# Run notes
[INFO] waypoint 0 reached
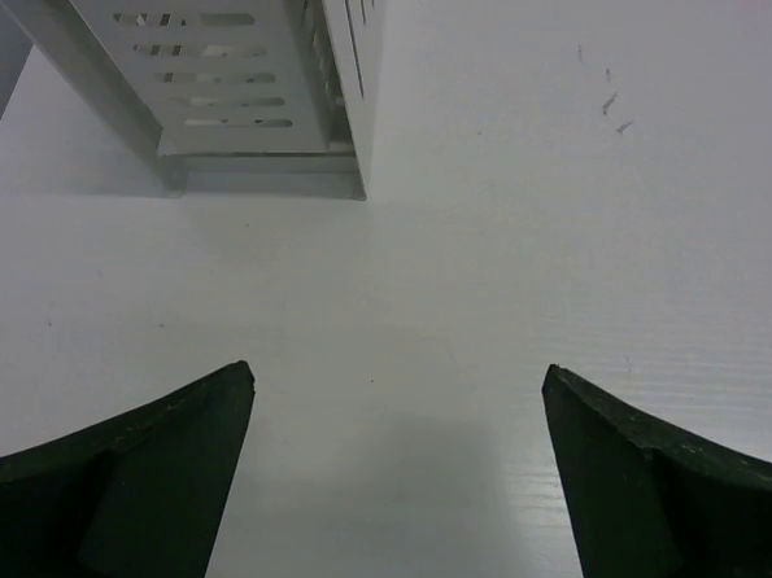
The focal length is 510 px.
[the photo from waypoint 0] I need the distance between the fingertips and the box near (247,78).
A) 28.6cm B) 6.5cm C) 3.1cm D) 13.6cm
D
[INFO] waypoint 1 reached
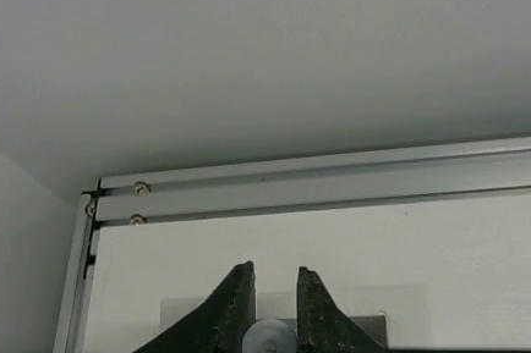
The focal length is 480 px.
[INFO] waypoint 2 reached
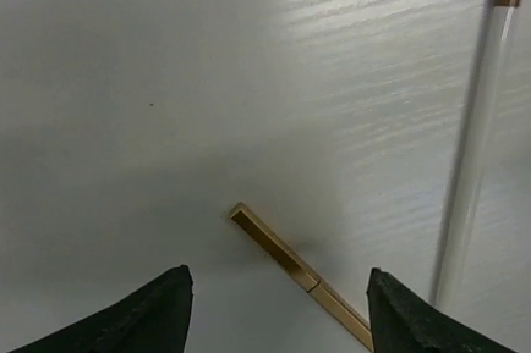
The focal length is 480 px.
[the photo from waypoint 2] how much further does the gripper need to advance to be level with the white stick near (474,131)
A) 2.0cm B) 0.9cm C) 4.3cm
C
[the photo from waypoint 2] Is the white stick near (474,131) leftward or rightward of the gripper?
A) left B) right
B
